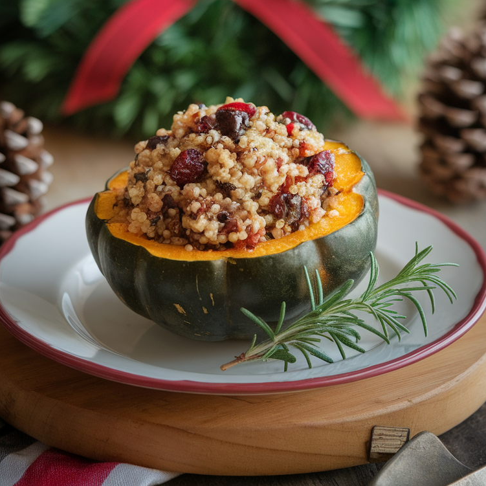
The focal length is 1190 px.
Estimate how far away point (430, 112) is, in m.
0.740
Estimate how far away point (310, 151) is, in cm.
53.1
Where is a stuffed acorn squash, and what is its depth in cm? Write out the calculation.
Position in the image: (233, 251)
Edge pixels: (93, 254), (375, 188)
Apparent span = sqrt((375 - 93)^2 + (254 - 188)^2) = 290 px
Real span ≈ 12.3 cm
Distance from the camera = focal length * real span / apparent span = 1190 * 12.3 / 290 = 50.5 cm
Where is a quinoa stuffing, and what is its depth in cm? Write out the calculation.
Position in the image: (226, 178)
Edge pixels: (117, 196), (331, 160)
Apparent span = sqrt((331 - 117)^2 + (196 - 160)^2) = 217 px
Real span ≈ 9.4 cm
Distance from the camera = focal length * real span / apparent span = 1190 * 9.4 / 217 = 51.5 cm
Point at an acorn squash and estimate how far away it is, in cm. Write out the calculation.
Position in the image: (238, 271)
Edge pixels: (110, 285), (375, 235)
Apparent span = sqrt((375 - 110)^2 + (285 - 235)^2) = 270 px
Real span ≈ 11.3 cm
Distance from the camera = focal length * real span / apparent span = 1190 * 11.3 / 270 = 49.8 cm
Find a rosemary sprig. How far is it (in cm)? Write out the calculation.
Position in the image: (346, 314)
Edge pixels: (221, 366), (456, 265)
Apparent span = sqrt((456 - 221)^2 + (366 - 265)^2) = 256 px
Real span ≈ 10.7 cm
Distance from the camera = focal length * real span / apparent span = 1190 * 10.7 / 256 = 49.7 cm
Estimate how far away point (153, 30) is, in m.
0.771
